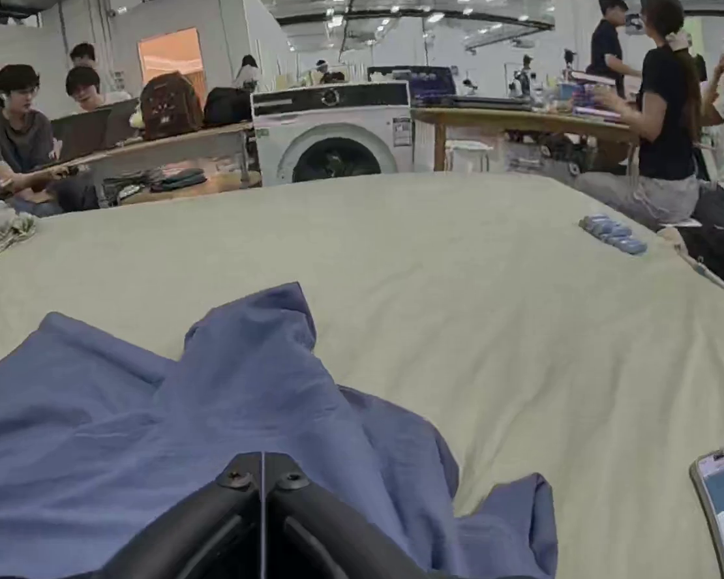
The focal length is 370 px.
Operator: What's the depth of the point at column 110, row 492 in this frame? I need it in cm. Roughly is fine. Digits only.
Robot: 18
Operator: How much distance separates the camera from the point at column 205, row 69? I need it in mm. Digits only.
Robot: 4996
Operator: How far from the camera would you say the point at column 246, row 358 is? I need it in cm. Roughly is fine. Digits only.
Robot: 30
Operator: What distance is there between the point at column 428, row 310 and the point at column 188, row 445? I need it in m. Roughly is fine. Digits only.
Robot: 0.27
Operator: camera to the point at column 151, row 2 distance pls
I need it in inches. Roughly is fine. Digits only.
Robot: 165
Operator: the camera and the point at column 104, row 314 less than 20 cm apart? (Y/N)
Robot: N
